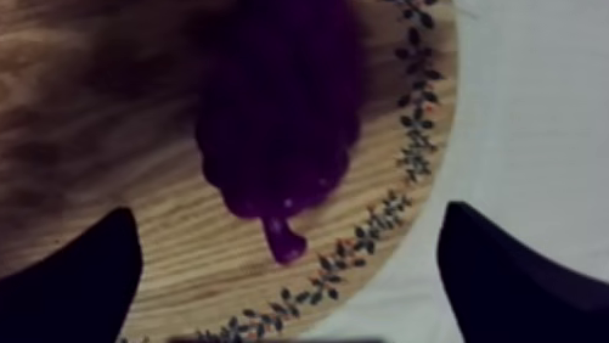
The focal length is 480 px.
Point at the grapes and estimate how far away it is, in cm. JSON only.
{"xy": [282, 105], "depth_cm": 16.5}
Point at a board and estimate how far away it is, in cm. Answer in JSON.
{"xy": [46, 68], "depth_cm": 17.7}
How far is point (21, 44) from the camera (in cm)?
17.0
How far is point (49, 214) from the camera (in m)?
0.195
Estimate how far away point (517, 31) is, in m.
0.229
